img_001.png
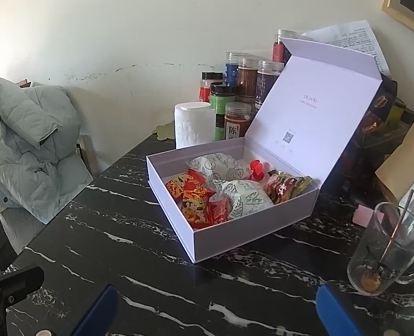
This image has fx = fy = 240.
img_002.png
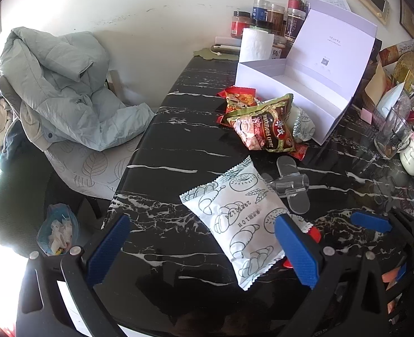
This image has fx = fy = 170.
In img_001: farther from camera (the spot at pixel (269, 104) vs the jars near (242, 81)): The jars near (242, 81).
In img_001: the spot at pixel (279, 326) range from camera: 22.2 cm.
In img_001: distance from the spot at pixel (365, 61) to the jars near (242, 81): 32.3 cm.
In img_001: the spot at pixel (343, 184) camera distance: 44.4 cm.
